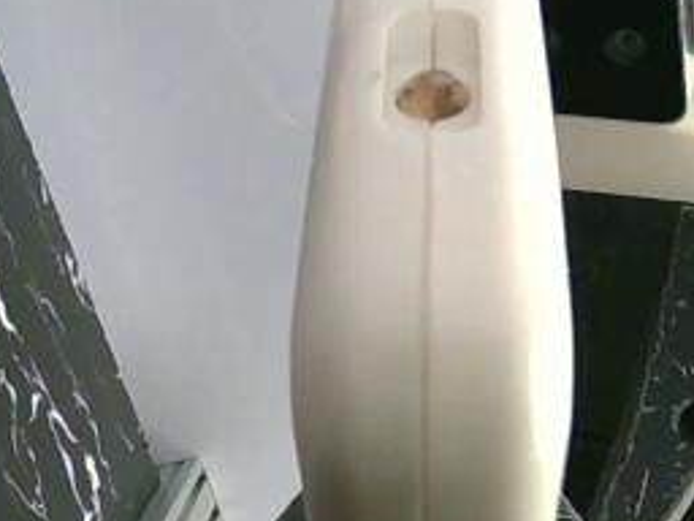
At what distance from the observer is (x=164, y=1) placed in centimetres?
71.4

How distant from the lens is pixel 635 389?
188mm

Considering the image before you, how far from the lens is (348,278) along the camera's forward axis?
63 millimetres

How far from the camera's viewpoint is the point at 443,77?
78 mm

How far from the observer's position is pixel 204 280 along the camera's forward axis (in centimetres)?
75.8

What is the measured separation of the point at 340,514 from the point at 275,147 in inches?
26.56

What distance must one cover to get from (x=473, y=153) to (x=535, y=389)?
0.058 ft

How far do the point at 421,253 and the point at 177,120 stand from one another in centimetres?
68.4

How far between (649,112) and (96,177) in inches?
22.57

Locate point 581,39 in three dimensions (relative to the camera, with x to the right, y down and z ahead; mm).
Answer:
(48, -45, 215)

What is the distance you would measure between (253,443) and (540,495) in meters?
0.74

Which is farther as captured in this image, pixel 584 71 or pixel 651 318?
pixel 584 71

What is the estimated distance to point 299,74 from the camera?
719mm

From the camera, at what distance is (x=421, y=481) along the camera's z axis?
0.199ft

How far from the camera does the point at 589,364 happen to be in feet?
0.69

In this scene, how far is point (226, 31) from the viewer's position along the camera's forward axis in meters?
0.72

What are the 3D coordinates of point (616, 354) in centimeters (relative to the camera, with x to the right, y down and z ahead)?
(5.4, 1.9, 20.6)

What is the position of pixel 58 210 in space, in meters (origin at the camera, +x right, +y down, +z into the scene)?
(-0.195, -0.033, 0.746)

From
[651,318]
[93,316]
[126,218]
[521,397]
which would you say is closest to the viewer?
[521,397]

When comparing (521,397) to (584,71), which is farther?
(584,71)

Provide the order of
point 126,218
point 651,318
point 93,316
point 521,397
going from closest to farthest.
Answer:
1. point 521,397
2. point 651,318
3. point 93,316
4. point 126,218

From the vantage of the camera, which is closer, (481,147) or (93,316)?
(481,147)
